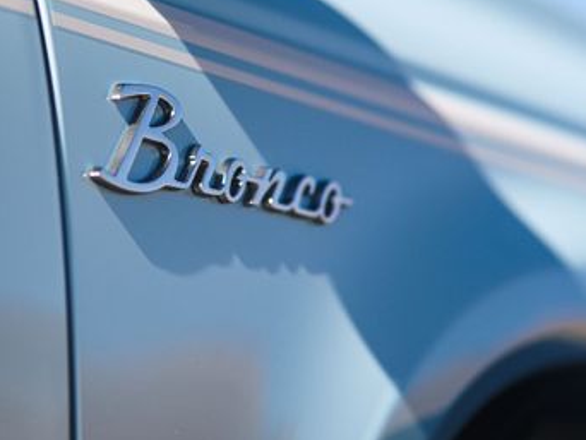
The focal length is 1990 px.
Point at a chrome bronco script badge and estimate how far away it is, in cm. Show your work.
Position in the image: (203, 168)
Edges: (120, 137), (340, 213)
Apparent size = √((340 - 120)² + (213 - 137)²) = 233 px
Real size ≈ 12.3 cm
Depth = focal length × real size / apparent size = 1990 × 12.3 / 233 = 105.1 cm
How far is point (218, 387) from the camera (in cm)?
106.2
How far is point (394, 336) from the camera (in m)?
1.14
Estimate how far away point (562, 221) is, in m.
1.26
